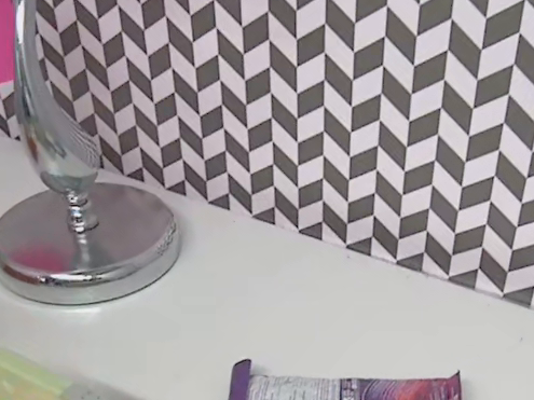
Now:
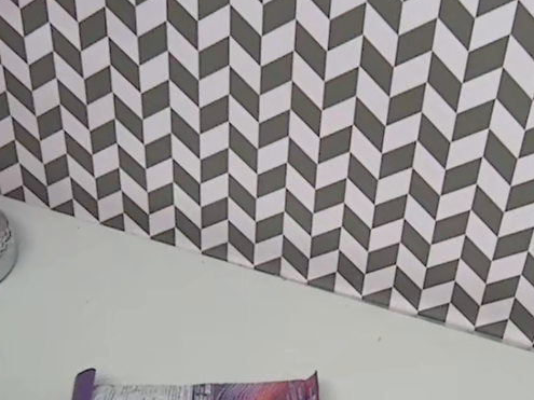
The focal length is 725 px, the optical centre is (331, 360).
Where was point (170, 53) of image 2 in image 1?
[327, 54]
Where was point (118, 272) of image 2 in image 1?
[269, 265]
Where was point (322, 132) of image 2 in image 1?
[471, 130]
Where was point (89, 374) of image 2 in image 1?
[245, 364]
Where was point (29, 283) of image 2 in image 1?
[191, 274]
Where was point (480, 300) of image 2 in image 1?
out of view
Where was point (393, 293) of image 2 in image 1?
out of view
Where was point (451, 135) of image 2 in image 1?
out of view
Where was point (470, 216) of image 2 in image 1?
out of view
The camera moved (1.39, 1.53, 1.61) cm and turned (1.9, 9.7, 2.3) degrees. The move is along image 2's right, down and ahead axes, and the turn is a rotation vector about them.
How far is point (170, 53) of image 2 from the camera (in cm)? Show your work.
Match in image 1: (327, 54)
Lens distortion: small, but non-square pixels can throw off triangulation
Depth ≈ 55.2 cm
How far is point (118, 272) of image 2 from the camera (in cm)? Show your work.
Match in image 1: (269, 265)
Lens distortion: small, but non-square pixels can throw off triangulation
Depth ≈ 60.6 cm
